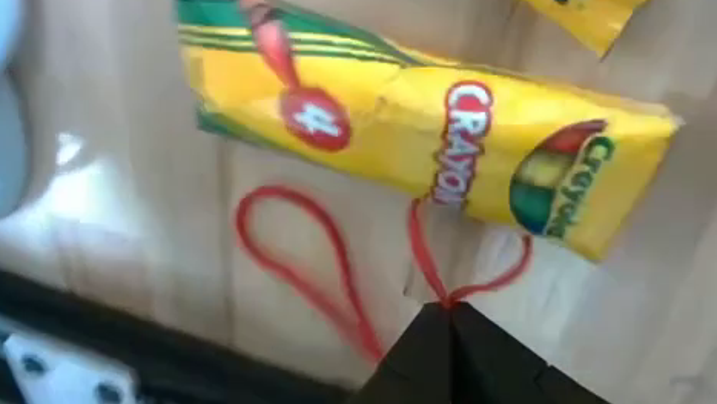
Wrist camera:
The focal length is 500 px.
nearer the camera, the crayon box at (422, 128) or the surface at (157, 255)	the crayon box at (422, 128)
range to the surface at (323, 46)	93 mm
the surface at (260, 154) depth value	131 mm
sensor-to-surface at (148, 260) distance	164 mm
